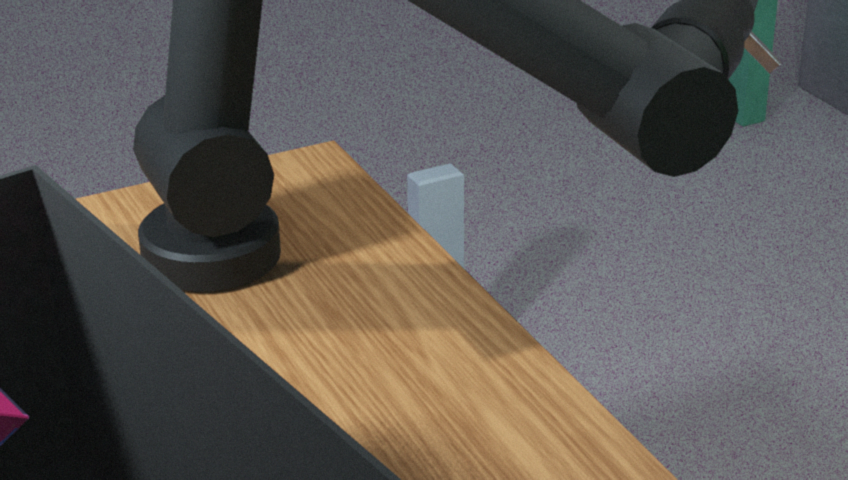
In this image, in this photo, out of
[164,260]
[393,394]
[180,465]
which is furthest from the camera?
[164,260]

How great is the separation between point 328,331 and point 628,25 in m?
0.328

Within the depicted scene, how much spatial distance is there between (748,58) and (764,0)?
4.60 inches

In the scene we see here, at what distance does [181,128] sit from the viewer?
1199 millimetres

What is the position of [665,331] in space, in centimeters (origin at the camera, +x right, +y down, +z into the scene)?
(37.7, 14.3, 243.7)

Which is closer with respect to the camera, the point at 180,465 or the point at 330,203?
the point at 180,465

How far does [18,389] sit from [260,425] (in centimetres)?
28.7

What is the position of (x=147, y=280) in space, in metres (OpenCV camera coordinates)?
(-0.151, 0.022, 0.851)

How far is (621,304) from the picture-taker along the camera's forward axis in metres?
2.507

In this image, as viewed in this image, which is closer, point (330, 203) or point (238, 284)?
point (238, 284)

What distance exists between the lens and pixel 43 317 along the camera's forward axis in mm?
999

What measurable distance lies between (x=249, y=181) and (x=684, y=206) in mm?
1684

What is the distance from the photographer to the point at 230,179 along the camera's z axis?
47.47 inches

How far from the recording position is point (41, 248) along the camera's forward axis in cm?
97.7

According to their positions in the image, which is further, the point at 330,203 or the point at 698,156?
the point at 330,203

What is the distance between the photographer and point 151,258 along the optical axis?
4.073ft

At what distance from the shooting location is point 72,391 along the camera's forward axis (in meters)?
1.024

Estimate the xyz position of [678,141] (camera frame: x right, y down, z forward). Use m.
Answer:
(0.187, -0.073, 1.149)

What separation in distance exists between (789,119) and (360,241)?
6.421 feet

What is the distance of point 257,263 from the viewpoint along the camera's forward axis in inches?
49.03

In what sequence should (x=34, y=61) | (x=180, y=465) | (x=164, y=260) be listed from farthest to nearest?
(x=34, y=61) → (x=164, y=260) → (x=180, y=465)

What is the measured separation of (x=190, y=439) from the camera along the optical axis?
873mm

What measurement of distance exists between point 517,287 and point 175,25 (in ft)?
4.733
